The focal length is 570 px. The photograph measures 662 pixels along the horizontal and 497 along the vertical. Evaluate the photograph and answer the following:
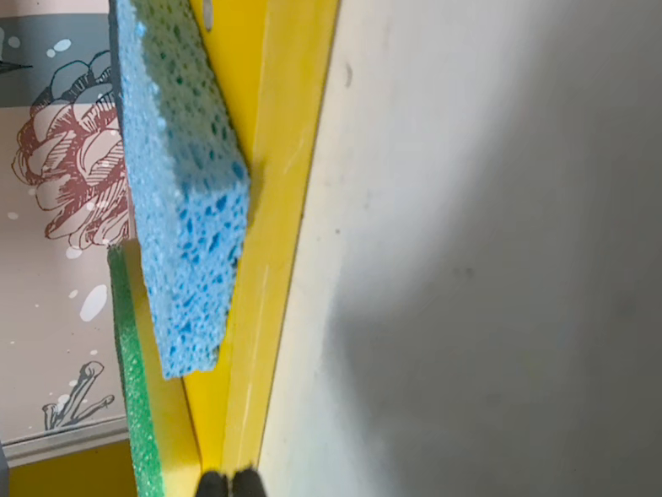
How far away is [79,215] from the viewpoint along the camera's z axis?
595 millimetres

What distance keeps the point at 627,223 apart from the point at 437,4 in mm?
32

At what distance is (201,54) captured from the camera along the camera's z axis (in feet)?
0.389

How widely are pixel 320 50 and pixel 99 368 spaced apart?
78.2 centimetres

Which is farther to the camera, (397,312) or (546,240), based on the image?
(397,312)

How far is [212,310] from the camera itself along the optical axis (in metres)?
0.133

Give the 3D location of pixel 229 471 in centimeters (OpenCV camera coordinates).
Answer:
(-3.2, 6.1, 17.8)

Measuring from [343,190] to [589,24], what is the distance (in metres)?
0.053

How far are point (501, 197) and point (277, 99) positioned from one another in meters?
0.045

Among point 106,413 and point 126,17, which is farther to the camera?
point 106,413

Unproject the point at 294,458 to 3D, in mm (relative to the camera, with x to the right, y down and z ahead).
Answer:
(-11, 47, 149)

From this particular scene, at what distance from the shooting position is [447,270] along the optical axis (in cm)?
7.7

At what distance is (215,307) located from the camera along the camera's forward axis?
132 mm

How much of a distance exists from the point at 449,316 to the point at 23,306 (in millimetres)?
698

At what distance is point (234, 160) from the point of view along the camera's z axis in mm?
104

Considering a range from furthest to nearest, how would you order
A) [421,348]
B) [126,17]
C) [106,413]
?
[106,413]
[126,17]
[421,348]

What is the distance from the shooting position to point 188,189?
0.324 ft

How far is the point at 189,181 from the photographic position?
0.099 m

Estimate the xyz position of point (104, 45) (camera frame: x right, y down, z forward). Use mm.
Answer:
(-207, -173, 476)

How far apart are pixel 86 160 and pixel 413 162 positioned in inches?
21.50

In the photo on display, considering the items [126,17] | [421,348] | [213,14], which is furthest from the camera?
[126,17]

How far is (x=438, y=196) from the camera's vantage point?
76 mm

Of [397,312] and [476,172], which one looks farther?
[397,312]
